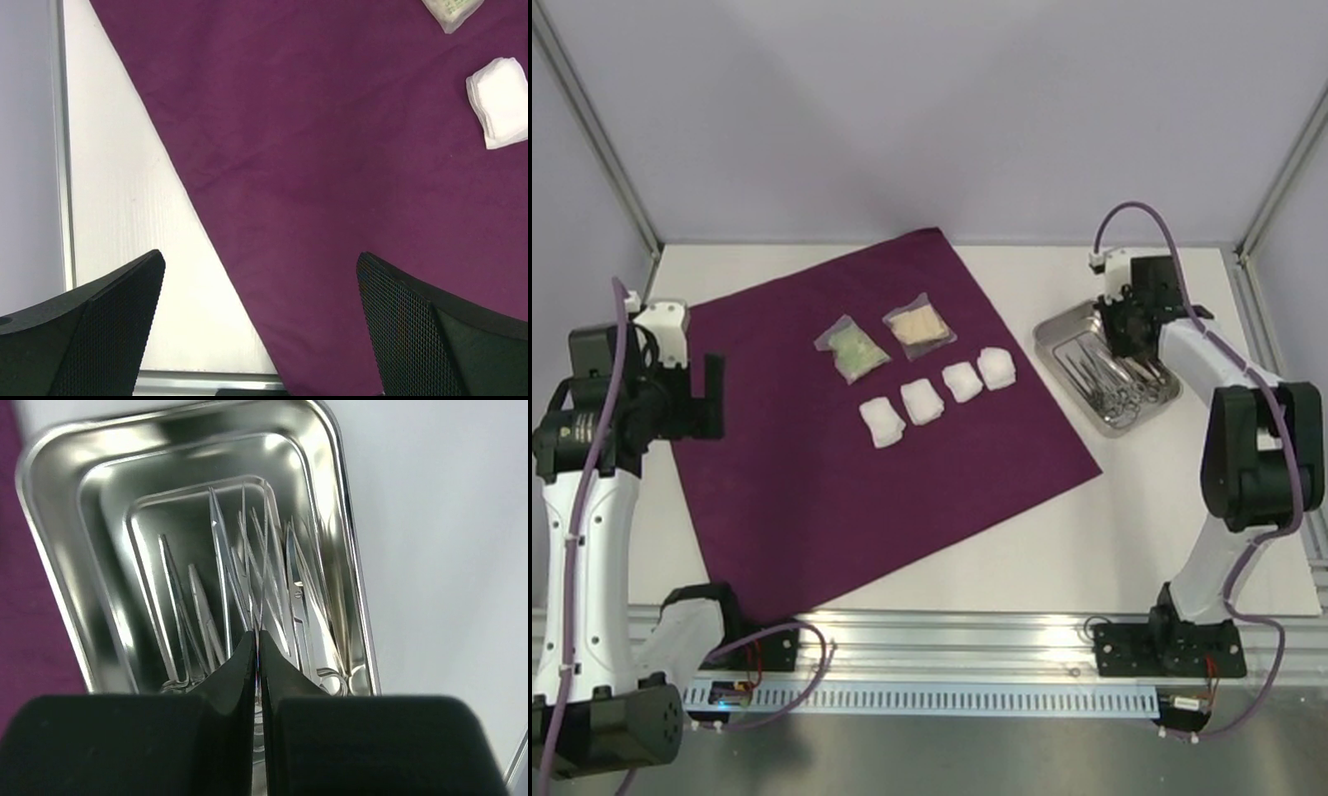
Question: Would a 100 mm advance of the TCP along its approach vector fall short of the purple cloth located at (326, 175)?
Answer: yes

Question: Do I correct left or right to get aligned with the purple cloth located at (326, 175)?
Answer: Right, as far as I can tell.

